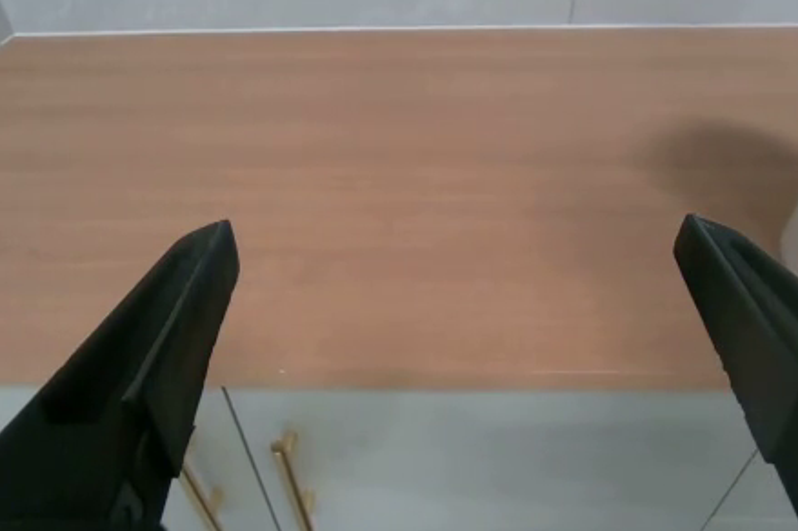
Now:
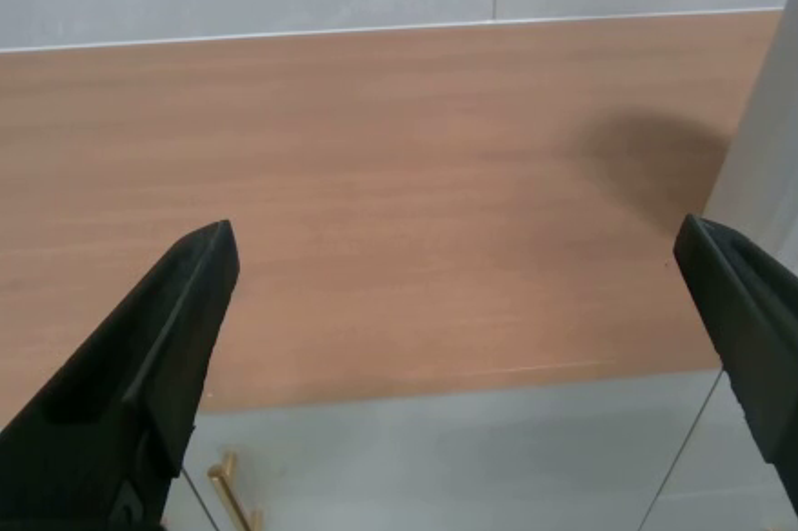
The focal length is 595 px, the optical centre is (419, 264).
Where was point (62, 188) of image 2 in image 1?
[149, 165]
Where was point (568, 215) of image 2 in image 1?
[642, 223]
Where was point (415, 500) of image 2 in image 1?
[467, 495]
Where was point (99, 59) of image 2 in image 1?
[184, 45]
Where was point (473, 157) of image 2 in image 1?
[547, 159]
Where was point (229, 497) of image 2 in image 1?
[290, 474]
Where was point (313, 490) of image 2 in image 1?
[370, 475]
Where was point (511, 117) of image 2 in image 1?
[586, 122]
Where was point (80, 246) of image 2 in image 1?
[165, 222]
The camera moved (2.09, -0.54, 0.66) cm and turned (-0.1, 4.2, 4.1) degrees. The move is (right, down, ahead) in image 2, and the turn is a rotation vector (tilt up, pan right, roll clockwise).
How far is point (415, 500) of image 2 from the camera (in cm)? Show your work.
Same point in image 1: (467, 495)
Lens distortion: small
Corrected for the turn = (467, 495) rotated by (0.1, -4.2, -4.1) degrees = (440, 490)
Disparity in x = 440 − 415 = 25 px
Pixels from centre = 440 − 419 = 21 px
Depth = (focal length × move right − pixels from centre × move ahead) ÷ disparity = (595 × 2.09 − 21 × 0.66) ÷ 25 = (1243.55 − 13.86) ÷ 25 = 1229.69 ÷ 25 = 49.2 cm
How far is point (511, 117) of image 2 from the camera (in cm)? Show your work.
Same point in image 1: (586, 122)
Lens distortion: small
Corrected for the turn = (586, 122) rotated by (0.1, -4.2, -4.1) degrees = (530, 113)
Disparity in x = 530 − 511 = 19 px
Pixels from centre = 530 − 419 = 111 px
Depth = (focal length × move right − pixels from centre × move ahead) ÷ disparity = (595 × 2.09 − 111 × 0.66) ÷ 19 = (1243.55 − 73.26) ÷ 19 = 1170.29 ÷ 19 = 61.6 cm
